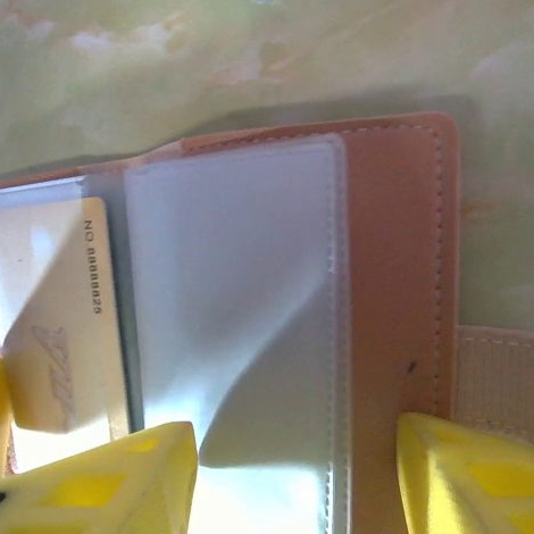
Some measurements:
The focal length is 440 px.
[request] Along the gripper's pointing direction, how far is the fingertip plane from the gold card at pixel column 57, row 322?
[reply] 4 centimetres.
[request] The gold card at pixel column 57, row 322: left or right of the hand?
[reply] Left.
